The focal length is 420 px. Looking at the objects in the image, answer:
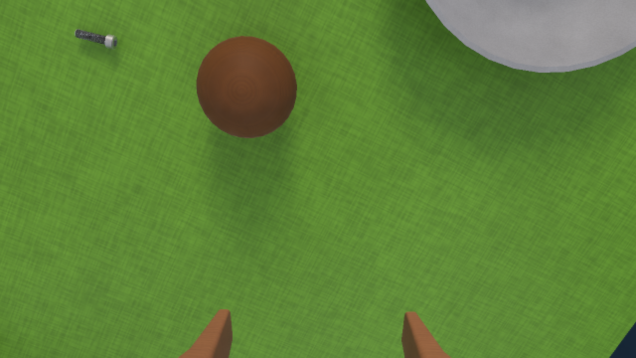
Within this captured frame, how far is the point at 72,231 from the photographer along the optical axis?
10.59 inches

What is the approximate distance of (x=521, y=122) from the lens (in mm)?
268

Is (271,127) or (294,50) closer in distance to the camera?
(271,127)

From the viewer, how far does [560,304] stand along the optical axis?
0.304 m

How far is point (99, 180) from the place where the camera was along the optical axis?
26.2cm

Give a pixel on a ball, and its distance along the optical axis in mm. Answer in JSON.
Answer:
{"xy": [246, 87], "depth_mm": 200}

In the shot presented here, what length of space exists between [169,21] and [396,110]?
14.5 cm

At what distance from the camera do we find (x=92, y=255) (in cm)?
27.4

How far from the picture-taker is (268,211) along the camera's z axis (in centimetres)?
27.3

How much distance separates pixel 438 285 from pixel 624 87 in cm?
17.6

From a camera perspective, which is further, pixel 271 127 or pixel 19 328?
pixel 19 328

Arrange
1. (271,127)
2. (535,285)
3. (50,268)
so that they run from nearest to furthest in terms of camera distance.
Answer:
1. (271,127)
2. (50,268)
3. (535,285)

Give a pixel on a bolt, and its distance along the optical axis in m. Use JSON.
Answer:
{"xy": [97, 38], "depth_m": 0.236}

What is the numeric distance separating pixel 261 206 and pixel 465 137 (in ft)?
0.456

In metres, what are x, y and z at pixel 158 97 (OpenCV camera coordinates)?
(-0.096, -0.049, 0.251)

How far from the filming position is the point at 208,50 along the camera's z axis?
246 millimetres

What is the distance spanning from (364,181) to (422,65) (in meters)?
0.081

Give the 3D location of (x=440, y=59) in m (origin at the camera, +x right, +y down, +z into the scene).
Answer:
(0.075, -0.073, 0.255)

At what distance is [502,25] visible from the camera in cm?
24.0
